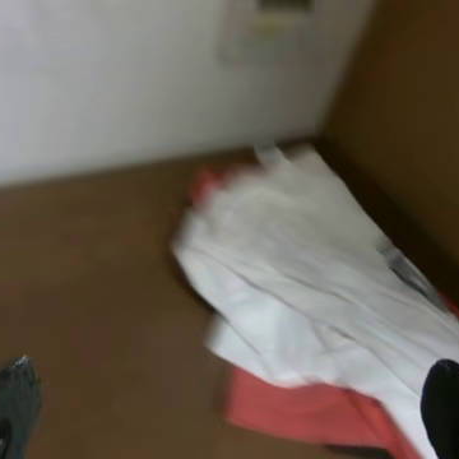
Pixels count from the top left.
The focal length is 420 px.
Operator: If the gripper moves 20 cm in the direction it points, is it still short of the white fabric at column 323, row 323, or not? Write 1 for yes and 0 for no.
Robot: 1
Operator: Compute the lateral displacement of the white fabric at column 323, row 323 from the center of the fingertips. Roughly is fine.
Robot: 9 cm to the right.
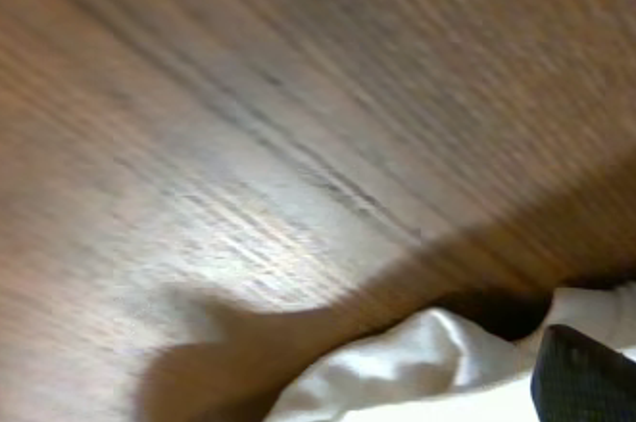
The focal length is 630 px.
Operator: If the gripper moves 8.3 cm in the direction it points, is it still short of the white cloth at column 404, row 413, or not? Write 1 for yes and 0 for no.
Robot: 0
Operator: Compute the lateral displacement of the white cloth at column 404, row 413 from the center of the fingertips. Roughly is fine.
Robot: 4 cm to the right.
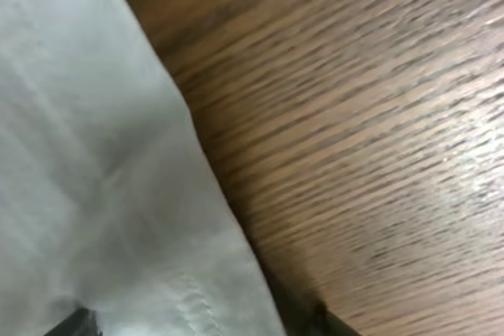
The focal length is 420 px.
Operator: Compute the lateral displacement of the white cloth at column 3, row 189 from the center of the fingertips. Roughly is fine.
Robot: 4 cm to the left.
